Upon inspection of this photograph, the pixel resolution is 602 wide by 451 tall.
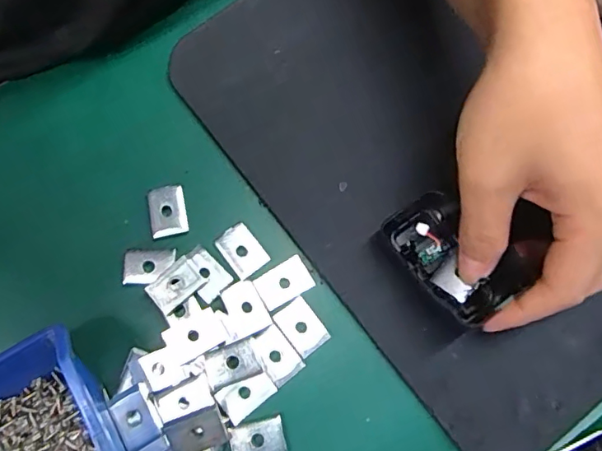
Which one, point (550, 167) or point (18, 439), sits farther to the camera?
point (18, 439)

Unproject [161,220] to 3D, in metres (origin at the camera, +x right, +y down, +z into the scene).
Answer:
(-0.078, -0.003, 0.279)

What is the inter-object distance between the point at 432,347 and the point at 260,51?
19.7 centimetres

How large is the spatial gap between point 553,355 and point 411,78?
0.560 feet

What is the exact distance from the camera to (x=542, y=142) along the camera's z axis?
0.20 metres

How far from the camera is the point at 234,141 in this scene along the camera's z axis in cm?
28.8

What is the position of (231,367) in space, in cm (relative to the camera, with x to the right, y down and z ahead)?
(-3.6, 7.3, 25.7)

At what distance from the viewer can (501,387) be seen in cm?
26.3

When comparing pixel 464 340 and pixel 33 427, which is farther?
pixel 464 340

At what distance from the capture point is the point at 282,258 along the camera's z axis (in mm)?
277

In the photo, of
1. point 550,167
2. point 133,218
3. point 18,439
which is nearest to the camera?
point 550,167

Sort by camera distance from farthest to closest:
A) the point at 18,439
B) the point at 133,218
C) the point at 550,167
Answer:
the point at 133,218, the point at 18,439, the point at 550,167

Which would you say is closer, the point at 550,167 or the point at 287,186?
the point at 550,167

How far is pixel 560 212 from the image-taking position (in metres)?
0.21

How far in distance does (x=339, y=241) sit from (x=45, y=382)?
0.17 meters

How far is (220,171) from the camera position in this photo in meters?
0.29

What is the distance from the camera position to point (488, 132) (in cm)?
21.5

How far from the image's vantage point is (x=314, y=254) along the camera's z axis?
0.911ft

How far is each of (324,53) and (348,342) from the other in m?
0.17

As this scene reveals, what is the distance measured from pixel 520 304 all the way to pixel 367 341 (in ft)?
0.26

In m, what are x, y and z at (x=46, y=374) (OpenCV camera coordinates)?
(-0.125, 0.073, 0.241)

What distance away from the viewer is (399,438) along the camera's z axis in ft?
0.85

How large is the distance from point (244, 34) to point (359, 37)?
7.0 cm
